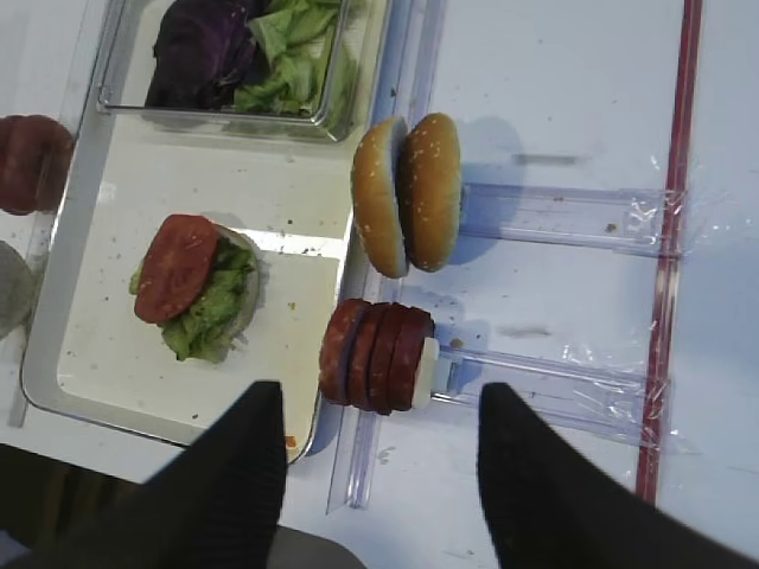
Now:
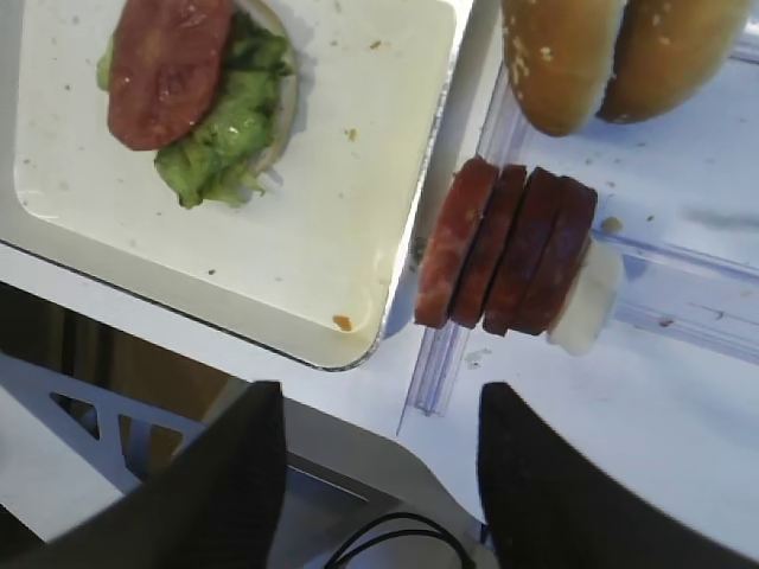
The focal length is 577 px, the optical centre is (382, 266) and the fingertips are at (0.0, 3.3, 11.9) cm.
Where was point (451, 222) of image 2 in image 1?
[336, 324]
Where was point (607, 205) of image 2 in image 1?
[452, 331]
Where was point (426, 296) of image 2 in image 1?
[325, 371]
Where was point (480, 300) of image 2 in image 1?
[363, 379]
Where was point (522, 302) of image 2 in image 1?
[388, 378]
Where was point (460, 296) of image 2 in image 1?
[350, 378]
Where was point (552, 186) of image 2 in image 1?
[401, 309]
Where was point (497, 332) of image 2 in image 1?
[382, 408]
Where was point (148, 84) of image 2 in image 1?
[163, 282]
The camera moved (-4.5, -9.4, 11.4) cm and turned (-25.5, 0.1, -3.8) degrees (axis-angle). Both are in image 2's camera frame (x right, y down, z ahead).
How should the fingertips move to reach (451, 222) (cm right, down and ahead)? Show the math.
In image 1: (336, 324)
Lens distortion: small
Without the rotation = (336, 324) rotated by (25.5, -0.1, 3.8) degrees = (337, 55)
Disparity in y = 55 − 222 = -167 px
Pixels from centre = 55 − 266 = -211 px
Depth = (focal length × move down − pixels from centre × move ahead) / disparity = (577 × (-9.4) − (-211) × 11.4) / (-167) = (-5423.8 − (-2405.4)) / (-167) = -3018.4 / (-167) = 18.1 cm
Right of the camera = (x − centre x) × depth / focal length = (451 − 382) × 18.1 / 577 = 2.2 cm
Down from the camera = (y − centre y) × depth / focal length = (222 − 266) × 18.1 / 577 = -1.4 cm
Offset = (right, down, depth) − fingertips = (2.2, -1.4, 18.1) − (0.0, 3.3, 11.9) = (2.2, -4.7, 6.2) cm
Between the fingers? no
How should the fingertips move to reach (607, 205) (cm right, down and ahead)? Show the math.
In image 1: (452, 331)
Lens distortion: small
Without the rotation = (452, 331) rotated by (25.5, -0.1, 3.8) degrees = (459, 72)
Disparity in x = 459 − 607 = -148 px
Pixels from centre = 459 − 382 = 77 px
Depth = (focal length × move right − pixels from centre × move ahead) / disparity = (577 × (-4.5) − 77 × 11.4) / (-148) = (-2596.5 − 877.8) / (-148) = -3474.3 / (-148) = 23.5 cm
Right of the camera = (x − centre x) × depth / focal length = (607 − 382) × 23.5 / 577 = 9.2 cm
Down from the camera = (y − centre y) × depth / focal length = (205 − 266) × 23.5 / 577 = -2.5 cm
Offset = (right, down, depth) − fingertips = (9.2, -2.5, 23.5) − (0.0, 3.3, 11.9) = (9.2, -5.8, 11.6) cm
Between the fingers? no
